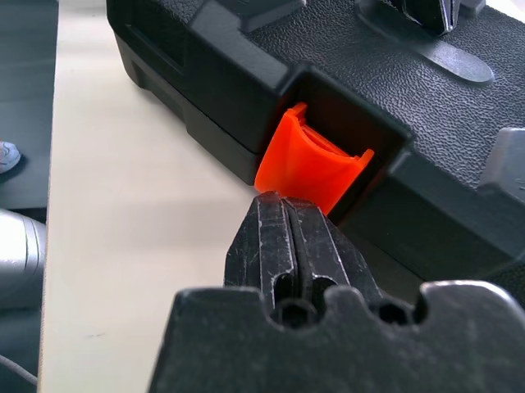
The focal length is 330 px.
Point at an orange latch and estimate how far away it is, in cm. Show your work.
Pixel: (307, 169)
Edge pixels: (271, 140), (345, 191)
Apparent size = √((345 - 271)² + (191 - 140)²) = 90 px
Physical size ≈ 2.7 cm
Distance from the camera = focal length · physical size / apparent size = 330 · 2.7 / 90 = 9.9 cm
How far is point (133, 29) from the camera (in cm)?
12.0
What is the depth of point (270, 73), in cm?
9.2
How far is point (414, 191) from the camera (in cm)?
8.1
